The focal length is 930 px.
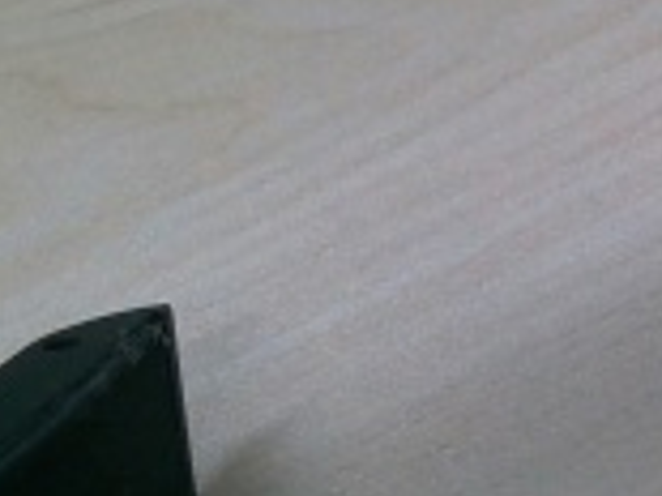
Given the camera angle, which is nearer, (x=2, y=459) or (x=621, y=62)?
(x=2, y=459)

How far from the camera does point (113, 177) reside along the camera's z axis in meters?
0.128

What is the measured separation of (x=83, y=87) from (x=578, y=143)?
0.219 feet

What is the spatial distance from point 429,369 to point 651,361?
2.5 cm

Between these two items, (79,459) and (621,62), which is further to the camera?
(621,62)

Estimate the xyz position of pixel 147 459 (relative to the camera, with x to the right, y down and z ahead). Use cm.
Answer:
(-1.5, 1.8, 8.2)

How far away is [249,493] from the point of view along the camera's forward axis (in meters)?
0.104

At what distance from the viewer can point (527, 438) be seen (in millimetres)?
99

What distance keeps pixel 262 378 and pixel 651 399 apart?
0.145ft

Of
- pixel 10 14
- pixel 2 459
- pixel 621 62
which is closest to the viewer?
pixel 2 459

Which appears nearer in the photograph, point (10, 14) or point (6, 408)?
point (6, 408)

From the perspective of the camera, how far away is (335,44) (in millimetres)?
131

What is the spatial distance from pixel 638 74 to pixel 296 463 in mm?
66

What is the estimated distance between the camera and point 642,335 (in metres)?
0.102

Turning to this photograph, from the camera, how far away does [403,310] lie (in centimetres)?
11.0

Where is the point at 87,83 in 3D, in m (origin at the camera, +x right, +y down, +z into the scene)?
(-0.031, -0.022, 0.137)

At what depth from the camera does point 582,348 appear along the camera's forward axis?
0.103 meters

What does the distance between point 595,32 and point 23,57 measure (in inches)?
3.08

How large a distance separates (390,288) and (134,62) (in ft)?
0.167

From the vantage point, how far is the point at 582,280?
107 millimetres

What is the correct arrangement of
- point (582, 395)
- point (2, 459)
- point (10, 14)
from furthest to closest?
point (10, 14) > point (582, 395) > point (2, 459)

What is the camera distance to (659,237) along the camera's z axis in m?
0.107

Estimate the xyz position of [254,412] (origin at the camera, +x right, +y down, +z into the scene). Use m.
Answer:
(-0.008, 0.019, 0.108)
